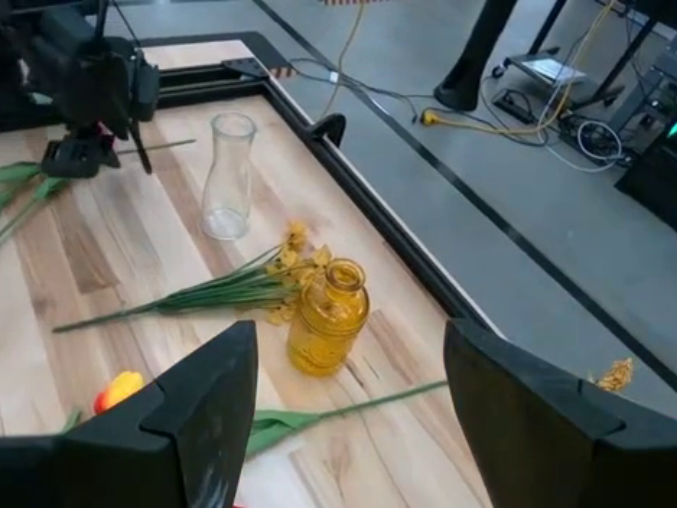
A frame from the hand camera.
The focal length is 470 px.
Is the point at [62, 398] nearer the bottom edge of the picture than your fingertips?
Yes
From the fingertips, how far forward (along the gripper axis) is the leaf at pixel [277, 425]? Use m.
0.240m
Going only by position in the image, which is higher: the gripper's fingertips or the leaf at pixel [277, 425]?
The gripper's fingertips
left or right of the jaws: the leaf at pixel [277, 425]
Left
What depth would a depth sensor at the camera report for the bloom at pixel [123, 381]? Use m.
0.400m
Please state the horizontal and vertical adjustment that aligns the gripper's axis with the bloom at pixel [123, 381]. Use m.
Left 0.171m / down 0.182m
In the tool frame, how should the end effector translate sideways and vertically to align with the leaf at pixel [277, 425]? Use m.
Left 0.039m / down 0.225m
